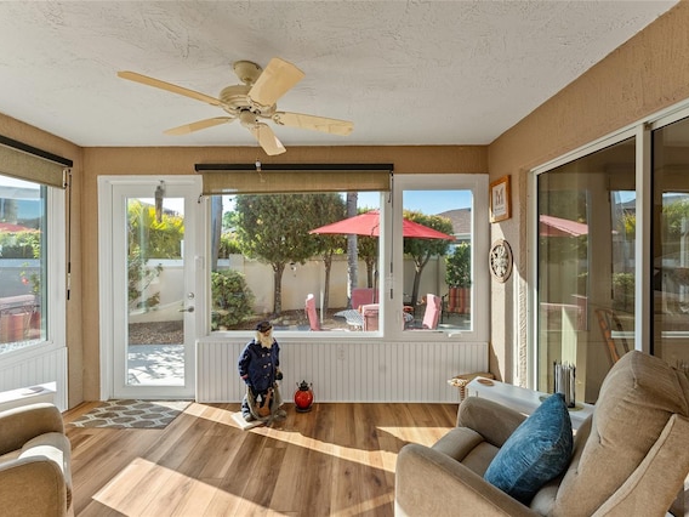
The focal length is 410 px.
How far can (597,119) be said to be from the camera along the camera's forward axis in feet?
7.31

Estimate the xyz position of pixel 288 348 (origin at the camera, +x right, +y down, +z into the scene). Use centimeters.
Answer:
(-51, 82, 373)

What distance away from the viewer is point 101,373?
3.76m

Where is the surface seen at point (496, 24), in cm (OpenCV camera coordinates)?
(69, -105, 185)

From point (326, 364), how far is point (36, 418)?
2.15 meters

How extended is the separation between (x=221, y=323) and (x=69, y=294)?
4.28 ft

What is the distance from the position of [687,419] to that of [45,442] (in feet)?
8.62

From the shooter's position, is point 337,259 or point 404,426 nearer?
point 404,426

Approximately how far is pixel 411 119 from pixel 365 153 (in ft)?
2.41

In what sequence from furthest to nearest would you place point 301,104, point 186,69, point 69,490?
point 301,104 → point 186,69 → point 69,490

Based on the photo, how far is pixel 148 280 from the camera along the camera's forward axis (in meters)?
3.81

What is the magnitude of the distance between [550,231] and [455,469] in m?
2.02

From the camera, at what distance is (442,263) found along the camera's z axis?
3.79 m

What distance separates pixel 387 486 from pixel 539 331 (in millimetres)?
1601

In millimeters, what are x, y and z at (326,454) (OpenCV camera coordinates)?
(-118, 1322, 2773)

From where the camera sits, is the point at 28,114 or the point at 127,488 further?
the point at 28,114

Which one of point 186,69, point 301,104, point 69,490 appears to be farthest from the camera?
point 301,104

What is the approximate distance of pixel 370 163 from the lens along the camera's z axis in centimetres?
370

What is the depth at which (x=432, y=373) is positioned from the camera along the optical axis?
373cm

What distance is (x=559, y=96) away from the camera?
8.42 ft

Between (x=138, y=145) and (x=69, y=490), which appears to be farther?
(x=138, y=145)

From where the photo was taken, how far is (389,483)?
96.1 inches

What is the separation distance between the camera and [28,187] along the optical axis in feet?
10.6
